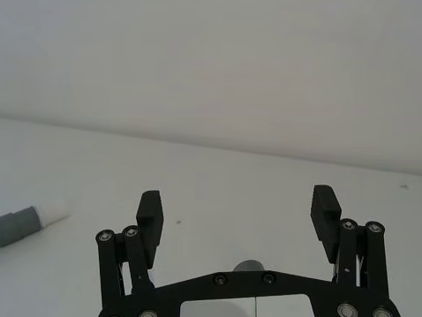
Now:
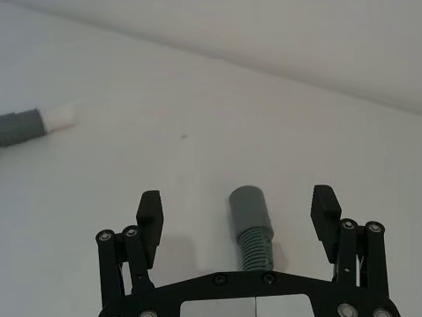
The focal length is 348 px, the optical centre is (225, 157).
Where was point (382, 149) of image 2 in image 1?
[364, 207]
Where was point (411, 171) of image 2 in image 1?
[395, 224]
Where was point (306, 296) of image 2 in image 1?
on the gripper
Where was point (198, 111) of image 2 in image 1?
[188, 191]
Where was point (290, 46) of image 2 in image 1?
[266, 123]
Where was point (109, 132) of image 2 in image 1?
[104, 221]
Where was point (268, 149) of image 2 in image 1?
[259, 220]
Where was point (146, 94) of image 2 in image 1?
[137, 180]
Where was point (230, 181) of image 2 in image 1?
[228, 255]
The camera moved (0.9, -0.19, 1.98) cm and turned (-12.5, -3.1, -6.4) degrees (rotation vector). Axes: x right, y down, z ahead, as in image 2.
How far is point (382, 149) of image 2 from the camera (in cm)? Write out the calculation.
Match in image 1: (364, 207)
Lens distortion: small
With the camera's turn undone = (364, 207) rotated by (12.5, 3.1, 6.4) degrees = (382, 148)
Disparity in y = 148 - 149 = -1 px, too small to triangulate
Depth by eye: about 34.6 cm
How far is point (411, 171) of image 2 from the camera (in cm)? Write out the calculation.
Match in image 1: (395, 224)
Lens distortion: small
With the camera's turn undone = (395, 224) rotated by (12.5, 3.1, 6.4) degrees = (410, 168)
Disparity in y = 168 - 171 = -3 px, too small to triangulate
Depth by eye: about 32.9 cm
